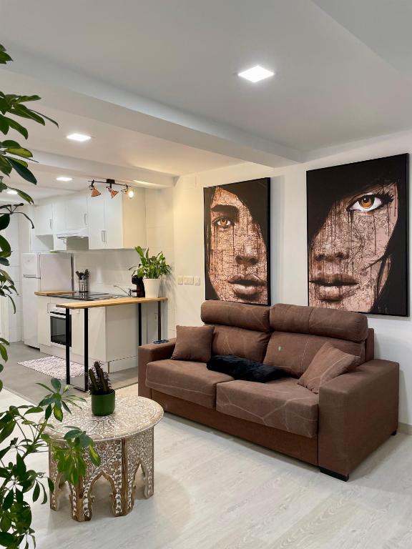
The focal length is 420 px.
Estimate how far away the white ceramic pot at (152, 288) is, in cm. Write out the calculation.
Opposite edges: (151, 278), (151, 298)
Physical span: about 25.2 cm
Span in pixels = 298 - 278 = 20 px
Distance = focal length * physical span / span in pixels = 420 * 25.2 / 20 = 529.2 cm
